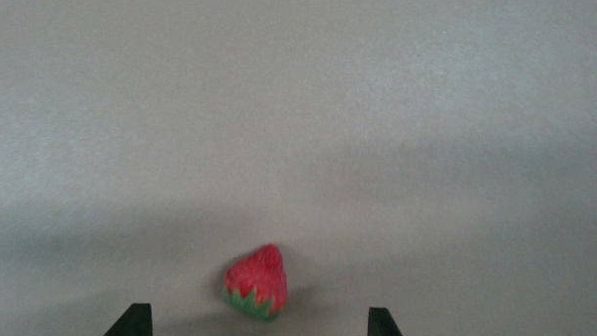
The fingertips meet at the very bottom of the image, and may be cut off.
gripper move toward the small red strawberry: Left 3 millimeters, then up 12 millimeters, then forward 16 millimeters
